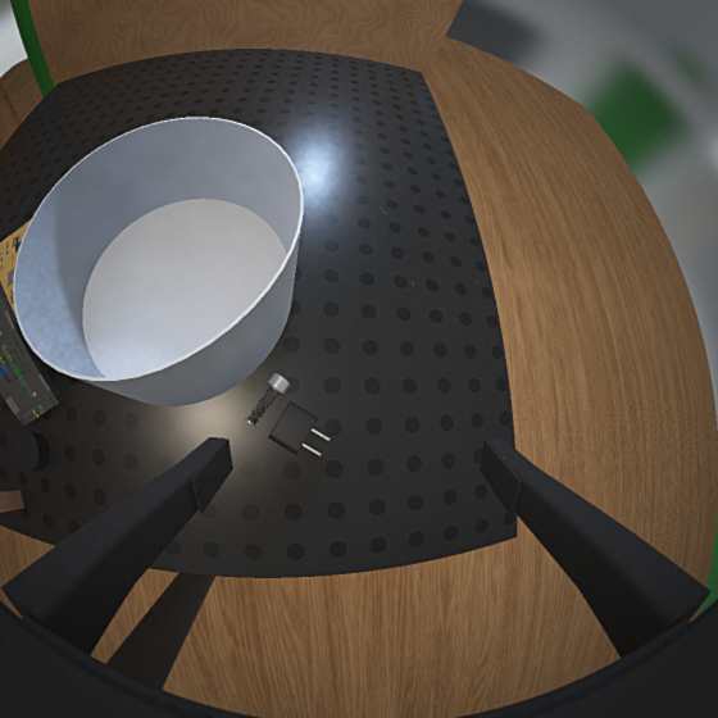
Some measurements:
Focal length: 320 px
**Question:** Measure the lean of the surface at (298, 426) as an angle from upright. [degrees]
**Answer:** 90

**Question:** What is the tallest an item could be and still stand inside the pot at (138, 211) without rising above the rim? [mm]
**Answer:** 97

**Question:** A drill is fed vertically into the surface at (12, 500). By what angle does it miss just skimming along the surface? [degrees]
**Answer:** 0

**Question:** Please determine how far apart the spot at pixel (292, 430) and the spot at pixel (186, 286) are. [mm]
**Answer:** 149

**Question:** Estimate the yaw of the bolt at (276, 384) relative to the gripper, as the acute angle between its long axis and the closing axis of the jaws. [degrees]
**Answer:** 57

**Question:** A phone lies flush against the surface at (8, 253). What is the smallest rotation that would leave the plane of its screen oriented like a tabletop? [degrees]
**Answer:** 0

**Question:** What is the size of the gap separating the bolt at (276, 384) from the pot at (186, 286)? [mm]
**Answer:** 14

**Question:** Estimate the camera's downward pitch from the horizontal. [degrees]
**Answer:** 70

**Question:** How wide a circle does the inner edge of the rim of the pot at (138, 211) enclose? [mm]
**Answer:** 199

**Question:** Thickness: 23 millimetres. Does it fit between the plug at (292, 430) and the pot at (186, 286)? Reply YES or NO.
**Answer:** YES

